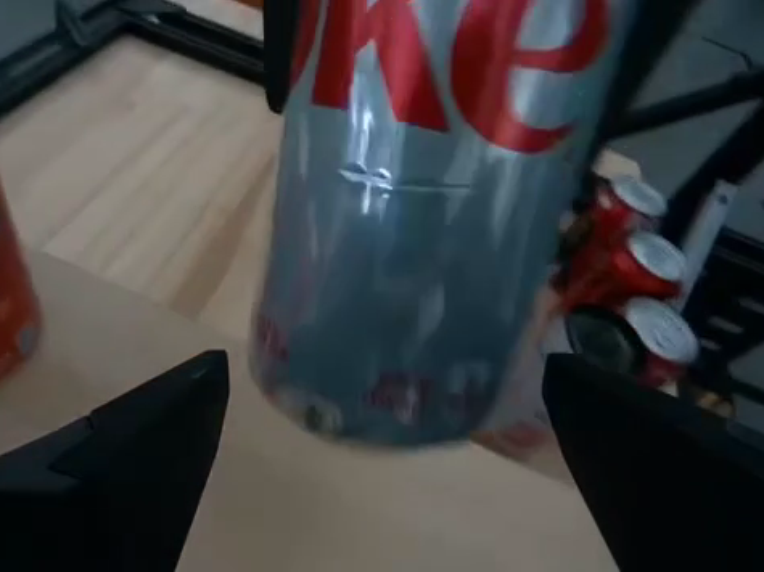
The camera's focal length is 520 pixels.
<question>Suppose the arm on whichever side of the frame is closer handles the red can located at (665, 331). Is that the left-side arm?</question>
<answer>no</answer>
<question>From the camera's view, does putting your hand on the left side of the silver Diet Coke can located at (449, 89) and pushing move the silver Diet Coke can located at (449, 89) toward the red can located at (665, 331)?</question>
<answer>yes</answer>
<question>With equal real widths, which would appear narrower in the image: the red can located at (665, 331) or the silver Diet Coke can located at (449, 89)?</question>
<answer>the red can</answer>
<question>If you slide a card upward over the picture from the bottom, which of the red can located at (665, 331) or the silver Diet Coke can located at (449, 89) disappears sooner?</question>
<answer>the red can</answer>
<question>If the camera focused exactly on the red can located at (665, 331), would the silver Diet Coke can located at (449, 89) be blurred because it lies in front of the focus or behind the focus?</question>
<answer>in front of the focus</answer>
